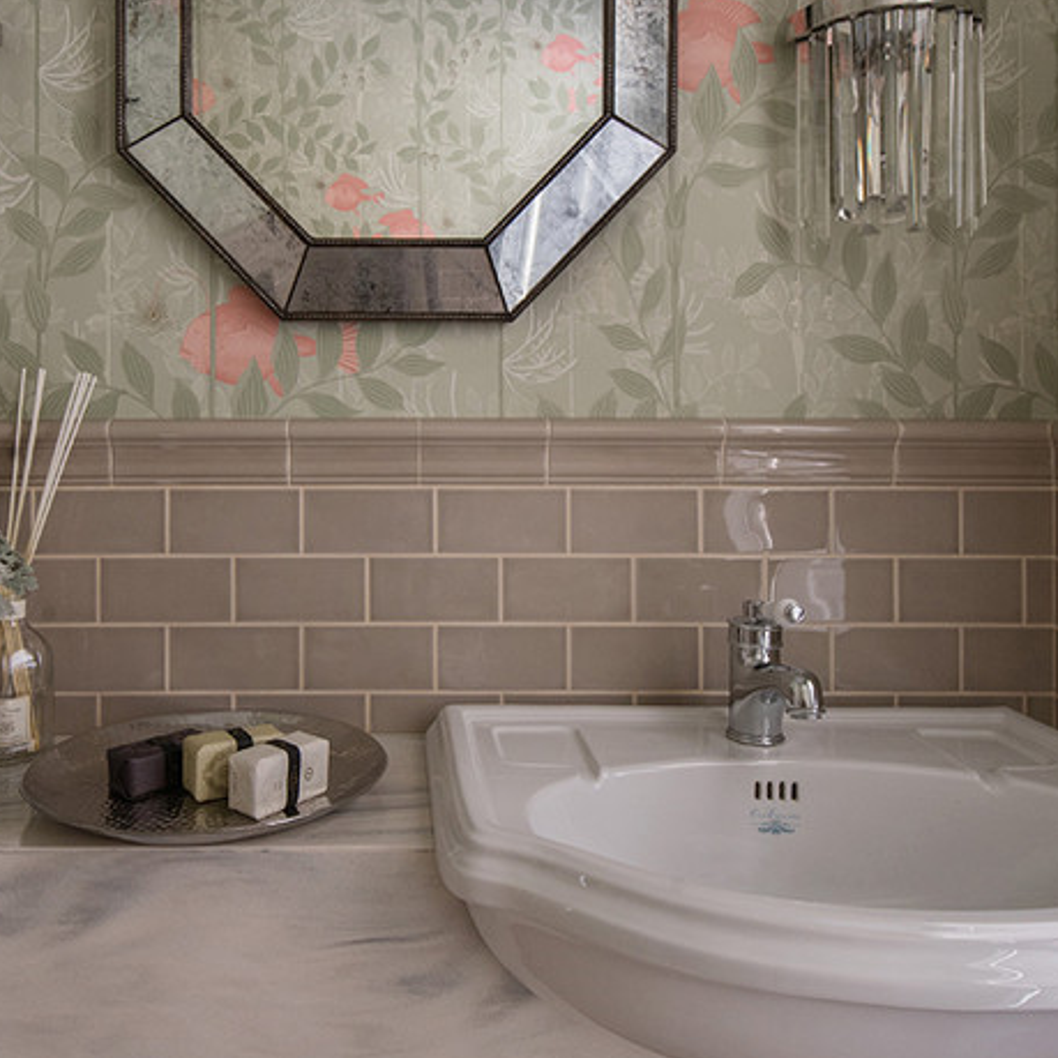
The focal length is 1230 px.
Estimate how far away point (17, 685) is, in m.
1.048
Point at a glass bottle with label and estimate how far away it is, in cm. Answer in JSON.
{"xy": [5, 690], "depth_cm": 104.6}
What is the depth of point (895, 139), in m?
1.070
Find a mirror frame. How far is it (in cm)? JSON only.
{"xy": [238, 192], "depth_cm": 113.2}
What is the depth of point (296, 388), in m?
1.150
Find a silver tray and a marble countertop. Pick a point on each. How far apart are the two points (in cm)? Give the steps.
Silver tray: at (176, 812), depth ~ 89.9 cm
Marble countertop: at (104, 971), depth ~ 85.8 cm
Offset in the image plane ~ 10.6 cm
Depth offset = 89.9 - 85.8 = 4.1 cm
Total distance = sqrt(offset in the image plane**2 + depth offset**2) = sqrt(10.6**2 + 4.1**2) = 11.4 cm
